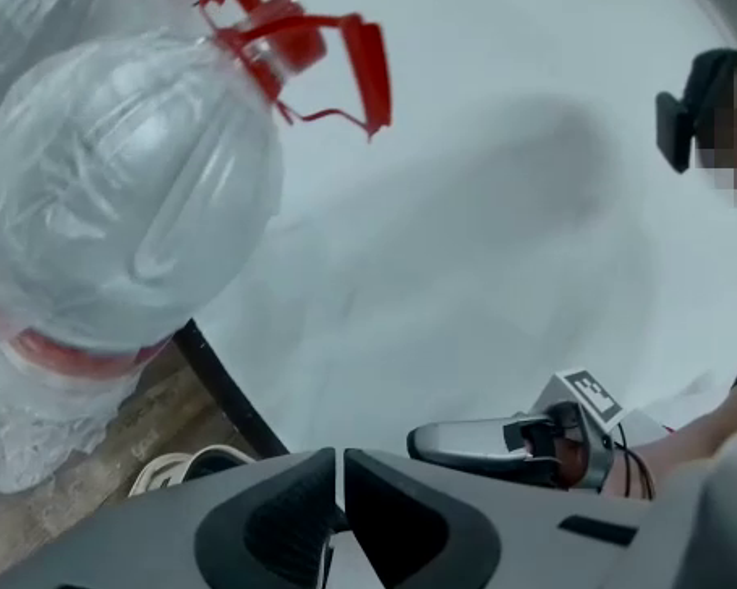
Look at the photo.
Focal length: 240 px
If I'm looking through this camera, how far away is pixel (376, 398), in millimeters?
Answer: 420 mm.
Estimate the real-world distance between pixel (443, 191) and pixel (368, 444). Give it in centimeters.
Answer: 46.9 cm.
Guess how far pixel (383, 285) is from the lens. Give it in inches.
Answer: 15.7 in.
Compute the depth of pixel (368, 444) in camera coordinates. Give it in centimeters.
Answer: 42.6 cm.
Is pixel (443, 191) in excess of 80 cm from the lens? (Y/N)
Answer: N.
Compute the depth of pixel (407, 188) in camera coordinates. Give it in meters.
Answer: 0.377 m.
